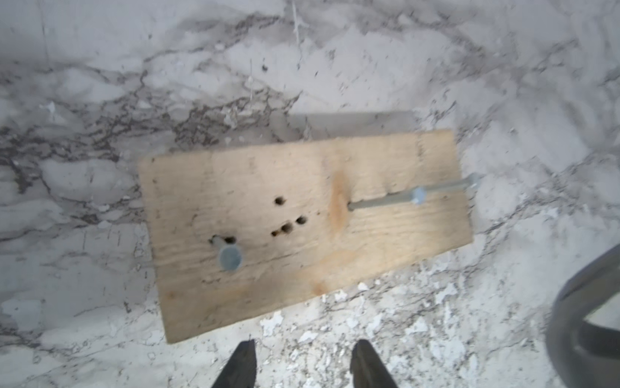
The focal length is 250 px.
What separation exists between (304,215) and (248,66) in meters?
0.11

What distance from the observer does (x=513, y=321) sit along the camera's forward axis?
0.26m

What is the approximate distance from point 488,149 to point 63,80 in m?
0.34

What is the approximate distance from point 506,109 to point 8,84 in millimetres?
401

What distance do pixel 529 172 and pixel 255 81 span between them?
0.31m

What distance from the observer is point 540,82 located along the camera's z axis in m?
0.32

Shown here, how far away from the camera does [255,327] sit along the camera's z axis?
0.513 feet

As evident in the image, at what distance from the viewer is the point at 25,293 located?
0.12 m

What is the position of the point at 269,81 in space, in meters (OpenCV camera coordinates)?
(-0.028, -0.073, 0.179)

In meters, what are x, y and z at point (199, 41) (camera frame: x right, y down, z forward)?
(-0.071, -0.091, 0.163)

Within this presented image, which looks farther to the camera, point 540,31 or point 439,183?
point 540,31

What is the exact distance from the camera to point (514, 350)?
0.827ft

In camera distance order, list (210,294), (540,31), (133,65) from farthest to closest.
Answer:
(540,31) > (133,65) > (210,294)

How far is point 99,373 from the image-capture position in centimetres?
12.2

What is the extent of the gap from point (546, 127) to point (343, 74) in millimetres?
278

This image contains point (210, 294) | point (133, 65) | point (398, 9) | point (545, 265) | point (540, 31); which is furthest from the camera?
point (540, 31)

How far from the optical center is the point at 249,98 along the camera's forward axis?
17.2 centimetres

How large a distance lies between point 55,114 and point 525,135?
0.41 m

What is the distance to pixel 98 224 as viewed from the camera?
13.0cm

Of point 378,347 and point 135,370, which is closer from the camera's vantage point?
point 135,370

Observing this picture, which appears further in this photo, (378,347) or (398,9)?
(398,9)

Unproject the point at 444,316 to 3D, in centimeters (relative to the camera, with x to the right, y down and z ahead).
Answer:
(11.8, 10.1, 22.1)

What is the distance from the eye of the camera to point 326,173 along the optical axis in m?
0.14
